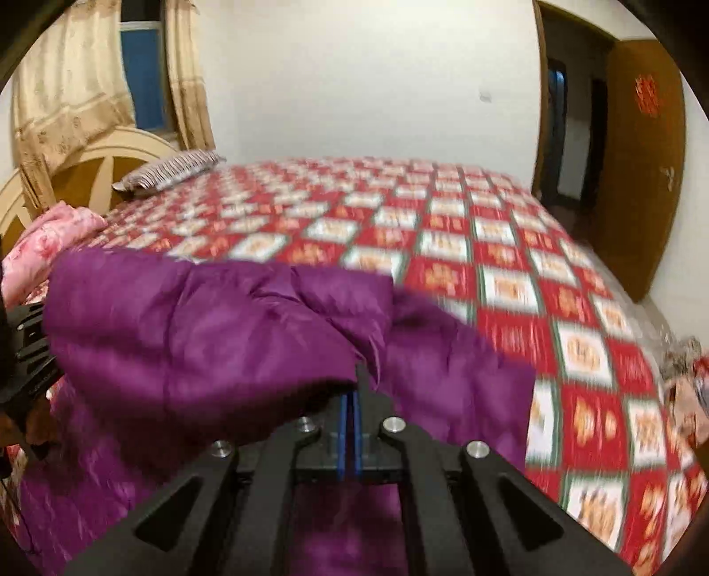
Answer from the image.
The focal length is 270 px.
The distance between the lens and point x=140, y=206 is 90.3 cm.
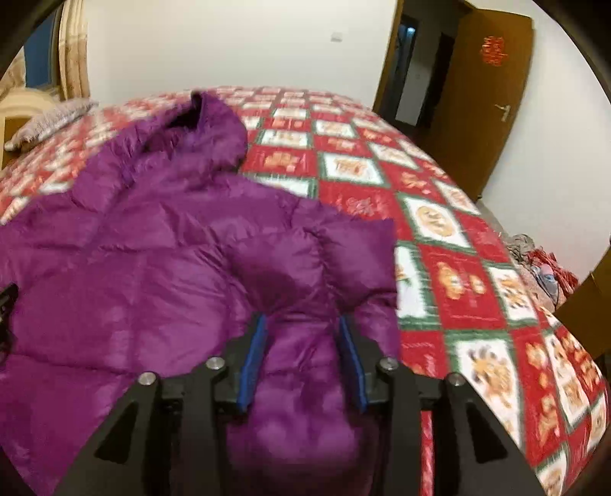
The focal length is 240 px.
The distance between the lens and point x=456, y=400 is 5.3 cm.
